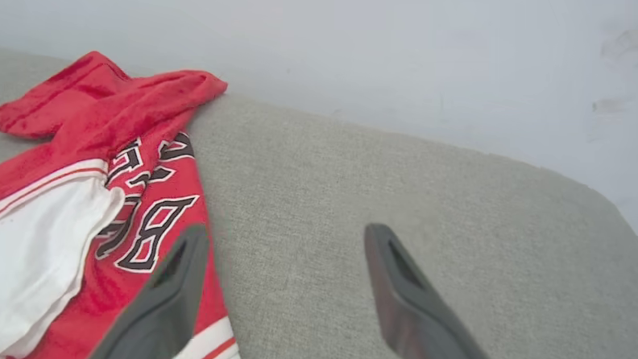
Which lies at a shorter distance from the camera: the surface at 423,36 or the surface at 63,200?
It looks like the surface at 63,200 is nearer.

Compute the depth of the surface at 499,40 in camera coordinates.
Approximately 539 mm.

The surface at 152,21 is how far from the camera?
It's roughly 589 mm from the lens.

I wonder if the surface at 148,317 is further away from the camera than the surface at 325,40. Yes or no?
No.

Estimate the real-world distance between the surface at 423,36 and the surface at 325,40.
approx 131 mm

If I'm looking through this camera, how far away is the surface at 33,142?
I'd estimate 312 mm.

